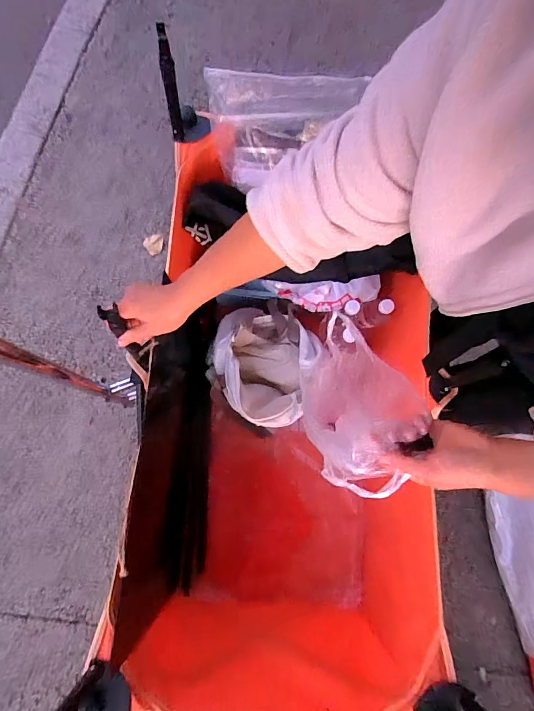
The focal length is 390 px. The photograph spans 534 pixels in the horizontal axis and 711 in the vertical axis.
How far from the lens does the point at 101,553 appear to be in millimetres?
1123

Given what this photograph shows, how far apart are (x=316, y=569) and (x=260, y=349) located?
1.755 feet

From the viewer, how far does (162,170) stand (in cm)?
143.0

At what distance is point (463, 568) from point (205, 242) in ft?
3.933

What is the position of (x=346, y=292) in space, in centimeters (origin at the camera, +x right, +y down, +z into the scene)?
(17.8, -14.2, 87.0)

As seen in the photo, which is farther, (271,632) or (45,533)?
(45,533)

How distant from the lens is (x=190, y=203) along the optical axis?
0.804 meters

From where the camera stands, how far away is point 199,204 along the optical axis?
31.88 inches

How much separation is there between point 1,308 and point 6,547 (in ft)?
2.443

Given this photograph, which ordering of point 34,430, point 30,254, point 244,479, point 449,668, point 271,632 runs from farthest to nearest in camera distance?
point 30,254 > point 34,430 > point 244,479 > point 271,632 > point 449,668

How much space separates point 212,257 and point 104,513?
3.286 feet

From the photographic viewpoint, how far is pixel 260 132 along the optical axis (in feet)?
2.565

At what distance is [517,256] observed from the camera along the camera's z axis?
0.250 metres

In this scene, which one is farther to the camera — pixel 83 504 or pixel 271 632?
pixel 83 504

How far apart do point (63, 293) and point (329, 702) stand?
1309mm

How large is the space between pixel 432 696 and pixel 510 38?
775 millimetres

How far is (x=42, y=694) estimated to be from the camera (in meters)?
1.055

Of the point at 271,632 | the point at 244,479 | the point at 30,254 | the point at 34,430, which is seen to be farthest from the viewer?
the point at 30,254

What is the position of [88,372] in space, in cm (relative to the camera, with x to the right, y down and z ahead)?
(-58.2, 5.6, 126.4)

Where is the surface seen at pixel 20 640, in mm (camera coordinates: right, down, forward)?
(-691, 798, 1085)

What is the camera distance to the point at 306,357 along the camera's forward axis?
84.4 centimetres

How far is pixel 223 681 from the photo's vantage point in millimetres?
653

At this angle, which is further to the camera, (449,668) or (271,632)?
(271,632)
